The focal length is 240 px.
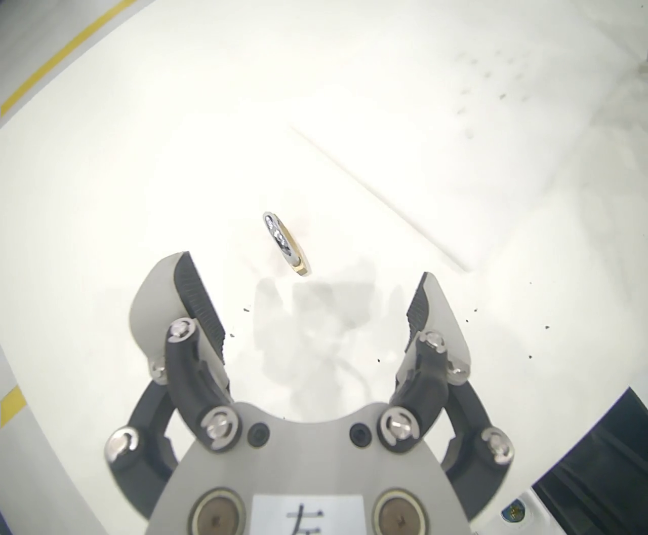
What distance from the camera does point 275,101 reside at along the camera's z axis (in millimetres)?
213

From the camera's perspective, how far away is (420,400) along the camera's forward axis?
69mm

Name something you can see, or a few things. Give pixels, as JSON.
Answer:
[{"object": "lock", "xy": [287, 242]}]

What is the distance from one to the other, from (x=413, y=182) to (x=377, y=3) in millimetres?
188

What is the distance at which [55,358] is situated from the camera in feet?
0.671

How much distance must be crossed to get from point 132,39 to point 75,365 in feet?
1.076

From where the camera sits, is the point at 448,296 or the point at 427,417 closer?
the point at 427,417

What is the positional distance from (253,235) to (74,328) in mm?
186

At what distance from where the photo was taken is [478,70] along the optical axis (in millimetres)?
204

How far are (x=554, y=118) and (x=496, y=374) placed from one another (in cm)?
23.1

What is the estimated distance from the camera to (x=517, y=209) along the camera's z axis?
0.636 feet

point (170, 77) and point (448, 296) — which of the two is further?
point (170, 77)

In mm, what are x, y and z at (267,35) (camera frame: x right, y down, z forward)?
(-45, -223, 219)

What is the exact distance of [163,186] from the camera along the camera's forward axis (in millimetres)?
212

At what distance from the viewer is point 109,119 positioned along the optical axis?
0.721 feet

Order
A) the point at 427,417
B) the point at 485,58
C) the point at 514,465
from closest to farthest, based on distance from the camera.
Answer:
the point at 427,417
the point at 514,465
the point at 485,58

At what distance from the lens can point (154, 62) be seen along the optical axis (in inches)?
8.78

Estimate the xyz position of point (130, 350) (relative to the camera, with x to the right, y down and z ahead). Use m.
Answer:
(-0.159, 0.072, 0.202)
